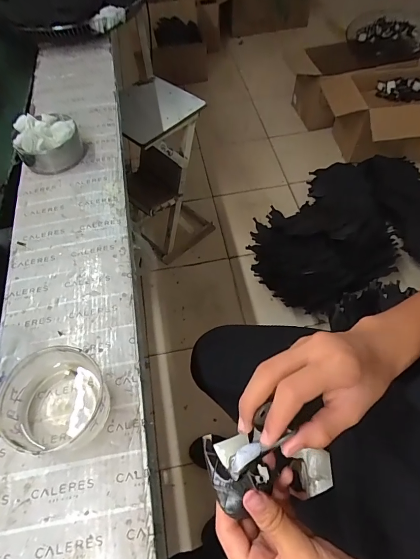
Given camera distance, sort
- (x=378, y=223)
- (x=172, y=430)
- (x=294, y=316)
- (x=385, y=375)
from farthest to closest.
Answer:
1. (x=378, y=223)
2. (x=294, y=316)
3. (x=172, y=430)
4. (x=385, y=375)

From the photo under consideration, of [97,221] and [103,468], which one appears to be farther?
[97,221]

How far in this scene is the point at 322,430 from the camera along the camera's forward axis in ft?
0.83

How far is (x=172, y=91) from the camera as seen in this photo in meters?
1.32

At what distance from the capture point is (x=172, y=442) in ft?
3.96

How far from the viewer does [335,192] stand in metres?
1.69

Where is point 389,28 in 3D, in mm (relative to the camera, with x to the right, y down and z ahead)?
(1064, -1483, 2122)

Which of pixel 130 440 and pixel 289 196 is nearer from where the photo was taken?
pixel 130 440

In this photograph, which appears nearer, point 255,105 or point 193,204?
point 193,204

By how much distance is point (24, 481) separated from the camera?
0.41 metres

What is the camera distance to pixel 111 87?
0.89 meters

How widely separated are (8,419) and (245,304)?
117.1 centimetres

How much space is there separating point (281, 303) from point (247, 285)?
20.6 centimetres

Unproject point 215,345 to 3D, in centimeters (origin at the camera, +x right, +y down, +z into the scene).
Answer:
(1.1, 13.2, 70.4)

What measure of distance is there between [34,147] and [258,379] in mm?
622

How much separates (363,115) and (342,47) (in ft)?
2.62

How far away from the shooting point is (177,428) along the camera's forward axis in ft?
4.02

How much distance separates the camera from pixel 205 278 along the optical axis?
160.5 cm

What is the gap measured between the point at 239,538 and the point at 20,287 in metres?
0.47

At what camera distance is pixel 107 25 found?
3.199 feet

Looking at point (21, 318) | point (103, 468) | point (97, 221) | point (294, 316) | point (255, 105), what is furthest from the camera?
point (255, 105)

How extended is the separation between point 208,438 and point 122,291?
31.0 centimetres

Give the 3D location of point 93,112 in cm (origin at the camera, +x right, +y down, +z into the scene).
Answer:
(-26.5, -37.8, 81.5)
